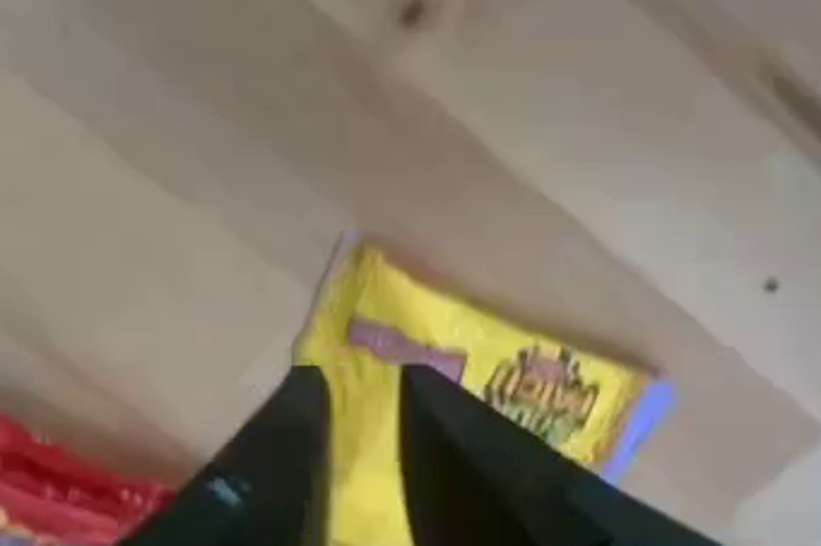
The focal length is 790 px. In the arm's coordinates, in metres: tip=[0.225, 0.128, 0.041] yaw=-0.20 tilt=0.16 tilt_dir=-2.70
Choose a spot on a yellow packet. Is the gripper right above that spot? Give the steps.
Yellow packet: at (388, 323)
Where the gripper would land: (396, 255)
Error right in the picture ~ 0.000 m
Error up in the picture ~ -0.014 m
Picture right, in the arm's axes = (cos(yaw), sin(yaw)) = (cos(-0.20), sin(-0.20)) = (0.980, -0.199)
Picture up, in the arm's axes = (-sin(yaw), cos(yaw)) = (0.199, 0.980)
Move = error right * picture right + error up * picture up = 0.000 * (0.980, -0.199) + (-0.014) * (0.199, 0.980) = (-0.003, -0.014) m
Target = tip + move = (0.225, 0.128) + (-0.003, -0.014) = (0.222, 0.114) m
Distance to move = sqrt((-0.003)**2 + (-0.014)**2) = 0.014 m
Lined up (within 0.02 m)? 0.014 < 0.02, so yes
